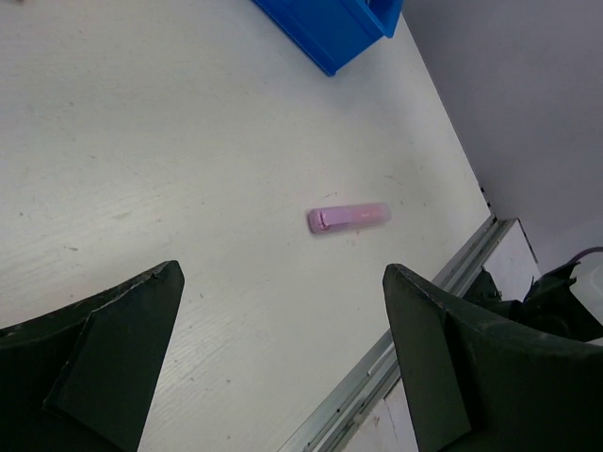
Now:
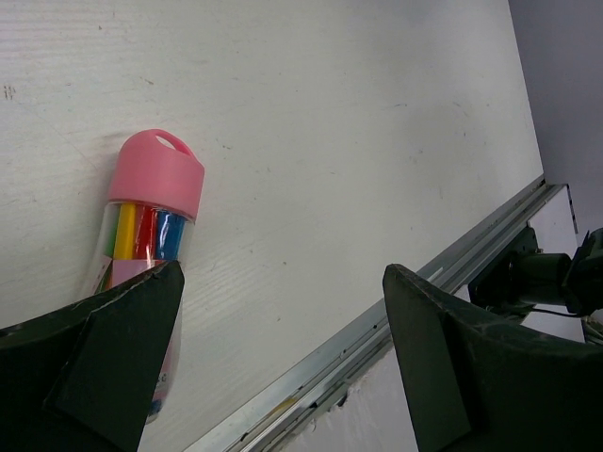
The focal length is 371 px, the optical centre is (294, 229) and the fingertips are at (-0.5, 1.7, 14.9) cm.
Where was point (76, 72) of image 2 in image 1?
out of view
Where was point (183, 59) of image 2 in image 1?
[104, 218]
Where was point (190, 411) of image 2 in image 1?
out of view
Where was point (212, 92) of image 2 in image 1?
[137, 239]
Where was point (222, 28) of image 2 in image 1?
[141, 178]
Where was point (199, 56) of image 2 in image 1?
[121, 211]
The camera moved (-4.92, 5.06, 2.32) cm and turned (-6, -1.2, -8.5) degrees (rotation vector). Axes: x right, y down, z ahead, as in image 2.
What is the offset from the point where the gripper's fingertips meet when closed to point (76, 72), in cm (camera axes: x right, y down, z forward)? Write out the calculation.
Match in image 1: out of view, so can't triangulate
Estimated depth ≈ 18.4 cm
Right of the camera ≈ -11.0 cm
Down from the camera ≈ -7.9 cm
Offset = (right, down, depth) − fingertips = (-11.0, -7.9, 18.4) − (-0.5, 1.7, 14.9) = (-10.5, -9.6, 3.5) cm
If I closed now, would that point be between the fingertips? no
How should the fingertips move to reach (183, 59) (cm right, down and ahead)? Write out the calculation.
Match in image 1: (104, 218)
Lens distortion: small
With the camera's turn undone = (104, 218) rotated by (6, 1.2, 8.5) degrees = (118, 152)
Parallax in y = 152 − 59 = 93 px
Pixels from centre = 152 − 229 = -77 px
Depth = (focal length × move down − pixels from centre × move ahead) ÷ parallax = (371 × 5.06 − (-77) × 2.32) ÷ 93 = (1877.26 − (-178.64)) ÷ 93 = 2055.9 ÷ 93 = 22.1 cm
Right of the camera = (x − centre x) × depth ÷ focal length = (183 − 294) × 22.1 ÷ 371 = -6.6 cm
Down from the camera = (y − centre y) × depth ÷ focal length = (59 − 229) × 22.1 ÷ 371 = -10.1 cm
Offset = (right, down, depth) − fingertips = (-6.6, -10.1, 22.1) − (-0.5, 1.7, 14.9) = (-6.1, -11.8, 7.2) cm
If I closed now, would that point be between the fingertips? no
